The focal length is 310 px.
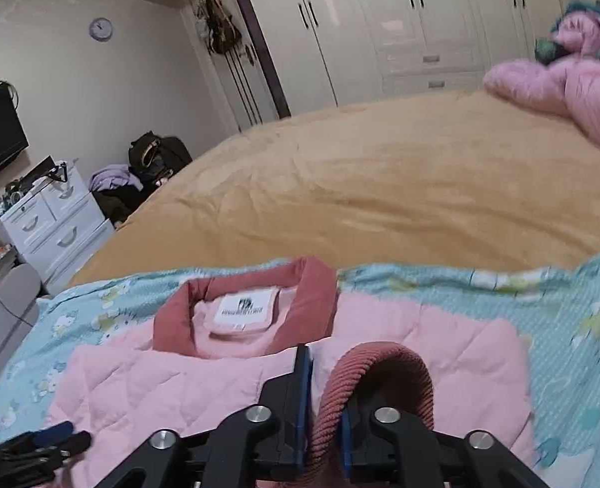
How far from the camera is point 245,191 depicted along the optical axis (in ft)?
2.47

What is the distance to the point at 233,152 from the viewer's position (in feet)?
4.07

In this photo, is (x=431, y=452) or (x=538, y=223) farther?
(x=538, y=223)

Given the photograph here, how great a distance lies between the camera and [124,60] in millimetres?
1952

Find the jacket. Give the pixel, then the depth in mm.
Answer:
(148, 390), 230 mm

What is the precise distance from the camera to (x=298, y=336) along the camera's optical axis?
0.28 metres

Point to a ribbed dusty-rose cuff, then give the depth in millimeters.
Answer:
(388, 364), 92 millimeters

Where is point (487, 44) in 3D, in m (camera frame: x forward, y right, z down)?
(1.610, 1.330, -1.548)

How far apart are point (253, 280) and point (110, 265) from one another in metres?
0.53

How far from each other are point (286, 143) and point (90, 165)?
1597mm

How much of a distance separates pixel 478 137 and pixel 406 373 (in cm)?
78.5

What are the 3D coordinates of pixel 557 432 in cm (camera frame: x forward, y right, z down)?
(13.9, 20.0, 14.0)

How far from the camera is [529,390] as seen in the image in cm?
14.8

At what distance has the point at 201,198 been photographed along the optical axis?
2.745 feet

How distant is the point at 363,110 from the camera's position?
4.028 ft

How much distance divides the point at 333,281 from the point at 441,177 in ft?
1.15

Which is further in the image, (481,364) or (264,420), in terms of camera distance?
(481,364)

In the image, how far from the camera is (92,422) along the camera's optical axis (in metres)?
0.22

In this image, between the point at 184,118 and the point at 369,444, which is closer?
the point at 369,444
